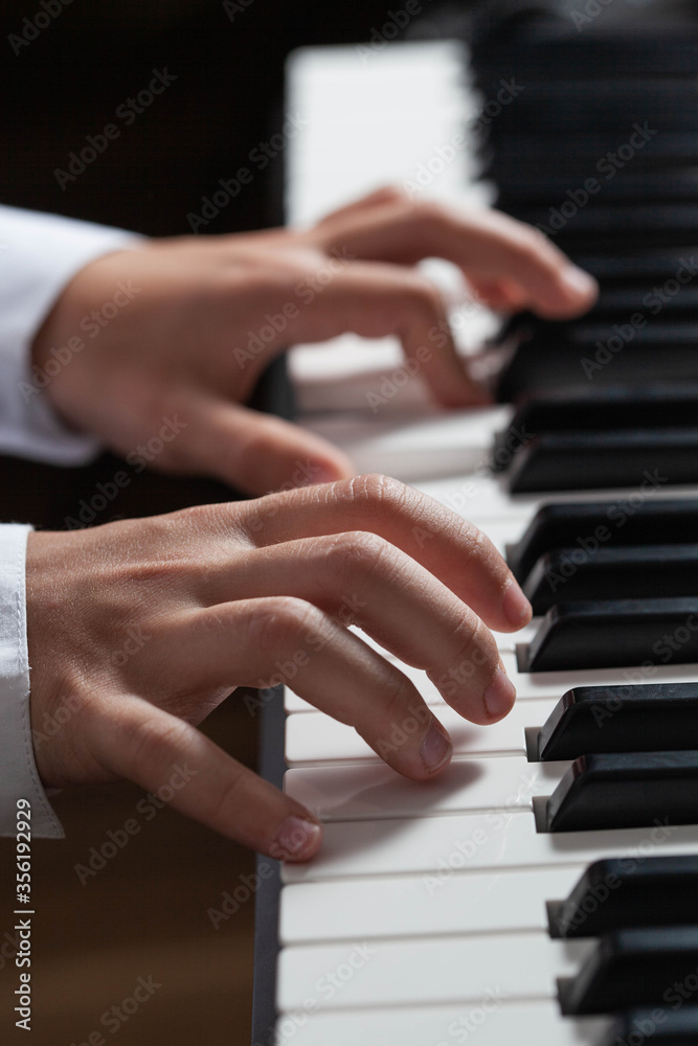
- Kindly provide the distance between pixel (391, 891) and the white piano key located at (427, 969). [cm] Just the number.
= 1.6
- distance from camera to the white piano key located at (427, 969), in cm? Just the number.
= 27.0
- How far from pixel (691, 763) is pixel (364, 627), in cm? Just the number.
= 6.6
- From where this photo was taken, how far away is pixel (391, 891), in cm? Just the number.
= 28.0
- Where along the depth axis is pixel (691, 763), counting from the camera, in cm? Just the number.
= 28.8
- how far away is pixel (345, 855) from the camera in this shot
[cm] Just the number.
= 28.7
